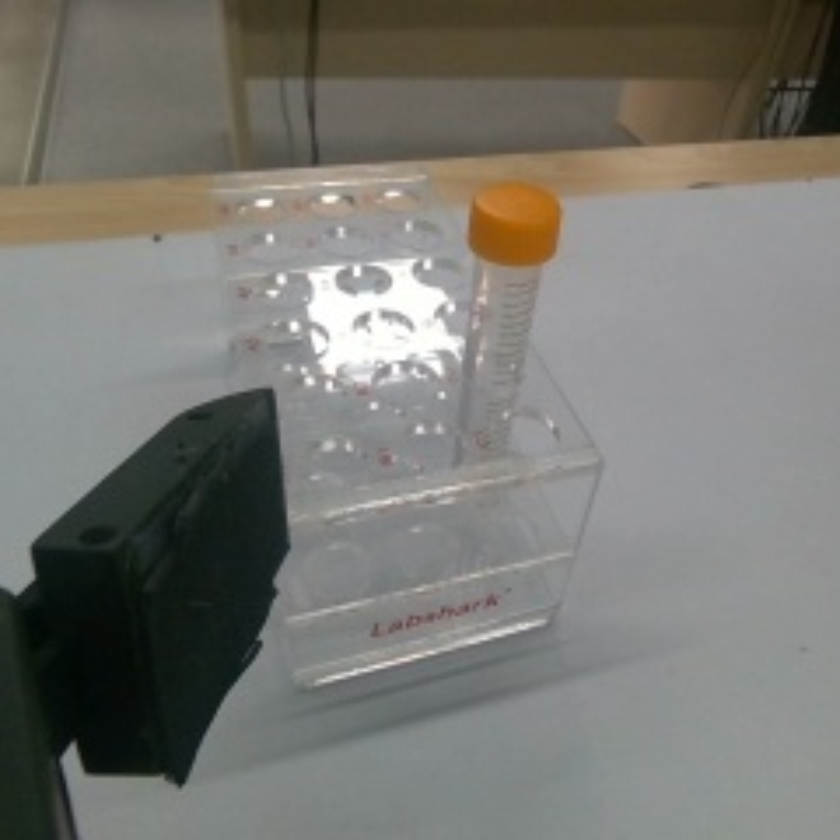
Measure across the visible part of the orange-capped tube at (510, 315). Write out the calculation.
Actual size ≈ 6.3 cm
Endpoints: (503, 452), (517, 182)
Apparent size = √((517 - 503)² + (452 - 182)²) = 270 px
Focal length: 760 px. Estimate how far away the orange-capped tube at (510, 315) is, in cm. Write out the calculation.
Distance from the camera = focal length × actual size / apparent size = 760 × 6.3 / 270 = 17.7 cm
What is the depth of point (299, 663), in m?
0.201
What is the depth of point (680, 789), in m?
0.200
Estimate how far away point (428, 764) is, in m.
0.198
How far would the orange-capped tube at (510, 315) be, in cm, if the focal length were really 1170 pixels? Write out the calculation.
Distance from the camera = focal length × actual size / apparent size = 1170 × 6.3 / 270 = 27.3 cm
